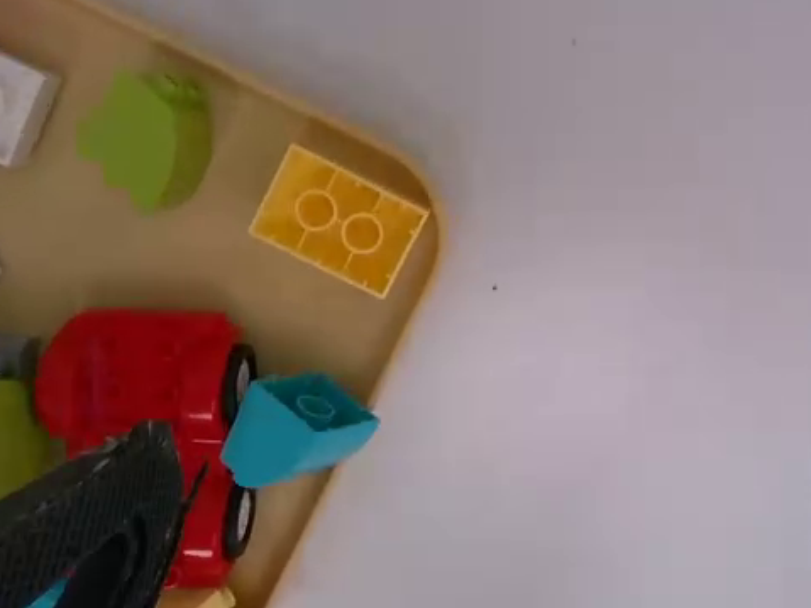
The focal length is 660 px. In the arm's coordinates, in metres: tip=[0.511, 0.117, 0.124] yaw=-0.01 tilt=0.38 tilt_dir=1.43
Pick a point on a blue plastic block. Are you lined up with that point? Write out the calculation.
Blue plastic block: at (300, 425)
Spot straight below the gripper: (477, 285)
Gap right in the picture ≈ -0.056 m
Gap up in the picture ≈ -0.038 m
Picture right, in the arm's axes = (cos(yaw), sin(yaw)) = (cos(-0.01), sin(-0.01)) = (1.000, -0.010)
Picture up, in the arm's axes = (-sin(yaw), cos(yaw)) = (0.010, 1.000)
Move = gap right × picture right + gap up × picture up = -0.056 × (1.000, -0.010) + (-0.038) × (0.010, 1.000) = (-0.056, -0.037) m
Goal = tip + move = (0.511, 0.117) + (-0.056, -0.037) = (0.455, 0.080) m
Distance to move = √((-0.056)² + (-0.037)²) = 0.067 m
Lined up (within 0.02 m)? 0.067 ≥ 0.02, so no
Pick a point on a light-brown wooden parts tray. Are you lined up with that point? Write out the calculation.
Light-brown wooden parts tray: at (73, 248)
Spot straight below the gripper: (477, 285)
Gap right in the picture ≈ -0.141 m
Gap up in the picture ≈ 0.015 m
Picture right, in the arm's axes = (cos(yaw), sin(yaw)) = (cos(-0.01), sin(-0.01)) = (1.000, -0.010)
Picture up, in the arm's axes = (-sin(yaw), cos(yaw)) = (0.010, 1.000)
Move = gap right × picture right + gap up × picture up = -0.141 × (1.000, -0.010) + 0.015 × (0.010, 1.000) = (-0.141, 0.016) m
Goal = tip + move = (0.511, 0.117) + (-0.141, 0.016) = (0.370, 0.133) m
Distance to move = √((-0.141)² + 0.016²) = 0.142 m
Lined up (within 0.02 m)? 0.142 ≥ 0.02, so no
